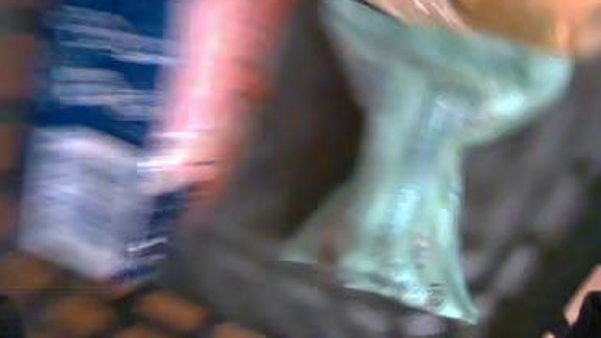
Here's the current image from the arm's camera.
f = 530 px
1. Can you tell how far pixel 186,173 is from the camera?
It's 17.8 cm away.
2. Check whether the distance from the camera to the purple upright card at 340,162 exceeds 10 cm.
There isn't a purple upright card in this view.
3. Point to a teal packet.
422,171
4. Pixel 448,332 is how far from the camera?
It's about 25.0 cm away.
